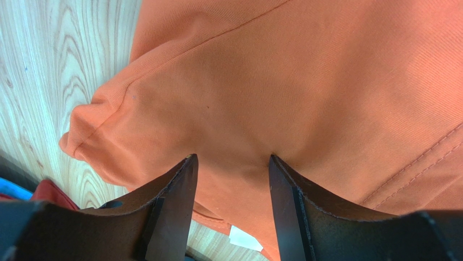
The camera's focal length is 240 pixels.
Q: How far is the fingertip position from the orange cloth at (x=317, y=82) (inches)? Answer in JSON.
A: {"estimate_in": 2.8}
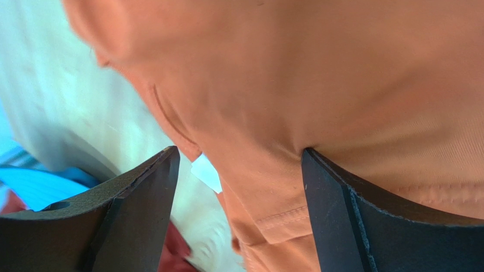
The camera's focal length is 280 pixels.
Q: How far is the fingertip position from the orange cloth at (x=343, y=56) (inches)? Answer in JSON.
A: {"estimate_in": 2.8}
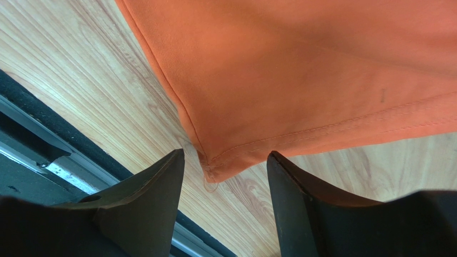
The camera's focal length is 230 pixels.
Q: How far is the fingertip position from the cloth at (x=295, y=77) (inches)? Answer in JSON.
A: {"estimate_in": 2.5}
